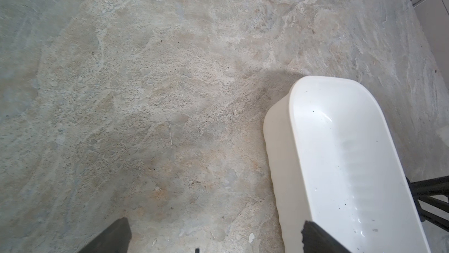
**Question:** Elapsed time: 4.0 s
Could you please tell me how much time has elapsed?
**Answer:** 4.0 s

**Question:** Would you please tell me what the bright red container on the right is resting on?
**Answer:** The container is white, not red; it rests on a mottled surface.

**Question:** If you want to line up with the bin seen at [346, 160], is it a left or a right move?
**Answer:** For the bin seen at [346, 160], it's right.

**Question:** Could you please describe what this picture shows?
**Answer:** A white, open container with rounded corners sits on a mottled grey-beige surface, with dark gripper parts visible at the bottom edge.

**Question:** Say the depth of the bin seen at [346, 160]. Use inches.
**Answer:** Somewhere near 11.1in.

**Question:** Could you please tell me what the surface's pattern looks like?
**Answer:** It has a mottled, stone-like pattern in grey and beige with lighter streaks.

